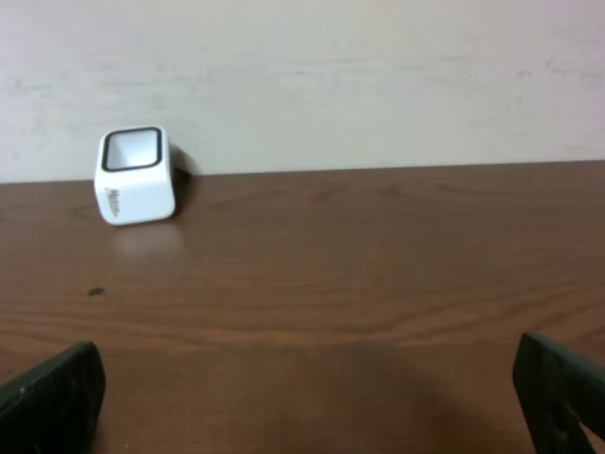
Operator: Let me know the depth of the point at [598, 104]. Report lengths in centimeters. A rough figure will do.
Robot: 54
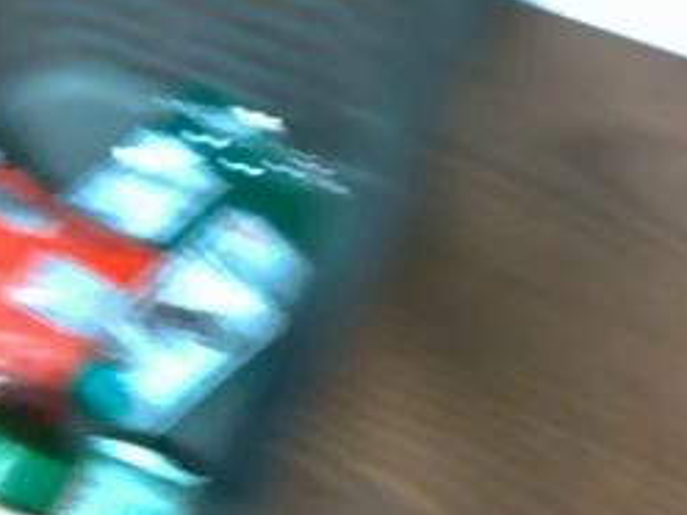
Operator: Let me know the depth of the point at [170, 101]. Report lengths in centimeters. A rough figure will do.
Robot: 53
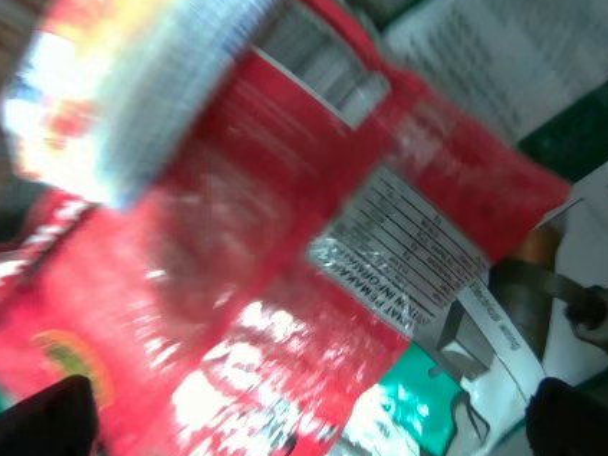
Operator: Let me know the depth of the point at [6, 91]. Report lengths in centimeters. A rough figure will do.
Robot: 12
